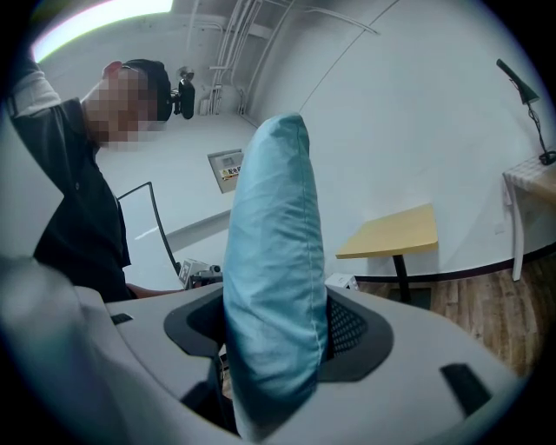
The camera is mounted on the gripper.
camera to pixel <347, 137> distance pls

1032 mm

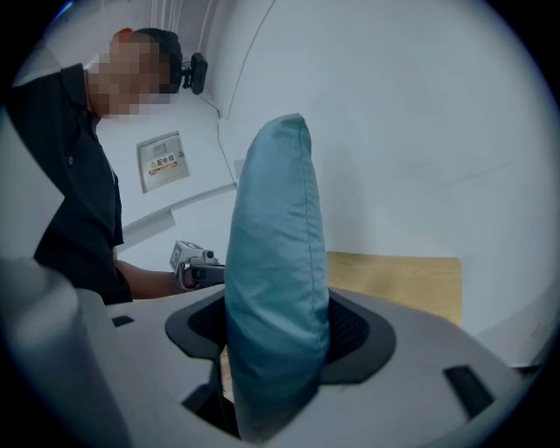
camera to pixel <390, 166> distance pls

352 mm

